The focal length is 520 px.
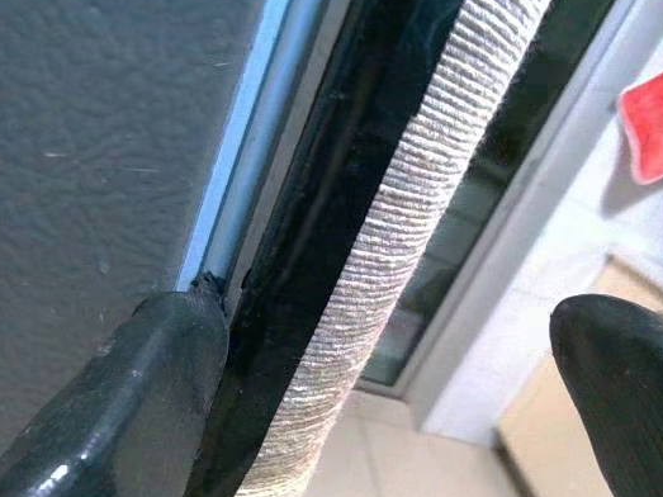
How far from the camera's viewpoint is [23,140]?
0.282 ft

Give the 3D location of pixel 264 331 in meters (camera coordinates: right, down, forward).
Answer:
(-0.012, 0.015, 0.093)

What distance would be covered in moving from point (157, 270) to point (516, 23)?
0.253ft

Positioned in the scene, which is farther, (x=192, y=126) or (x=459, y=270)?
(x=459, y=270)

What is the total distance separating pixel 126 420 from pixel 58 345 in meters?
0.05

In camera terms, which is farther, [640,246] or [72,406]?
[640,246]

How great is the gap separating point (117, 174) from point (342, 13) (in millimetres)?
48

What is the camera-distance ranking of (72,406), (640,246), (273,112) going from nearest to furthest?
(72,406) → (273,112) → (640,246)

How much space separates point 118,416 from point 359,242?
45 mm

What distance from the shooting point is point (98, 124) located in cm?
8.8

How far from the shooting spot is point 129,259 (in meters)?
0.10

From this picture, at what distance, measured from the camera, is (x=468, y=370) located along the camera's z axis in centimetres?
120.0

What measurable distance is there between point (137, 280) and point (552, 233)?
42.32 inches

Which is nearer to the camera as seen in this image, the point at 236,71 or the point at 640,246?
the point at 236,71

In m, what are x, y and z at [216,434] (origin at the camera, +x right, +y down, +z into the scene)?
(-0.023, 0.038, 0.103)

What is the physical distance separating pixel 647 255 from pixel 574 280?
16.0cm

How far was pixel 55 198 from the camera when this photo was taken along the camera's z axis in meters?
0.09

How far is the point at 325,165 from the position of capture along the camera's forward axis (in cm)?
8.1

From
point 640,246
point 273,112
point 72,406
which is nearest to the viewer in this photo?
point 72,406

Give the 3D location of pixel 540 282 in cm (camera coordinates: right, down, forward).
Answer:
(45.9, 7.4, 109.5)

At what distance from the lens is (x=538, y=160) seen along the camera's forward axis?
1059 millimetres

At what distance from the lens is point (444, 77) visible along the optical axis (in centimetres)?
7.6

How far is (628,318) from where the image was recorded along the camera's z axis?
79 millimetres
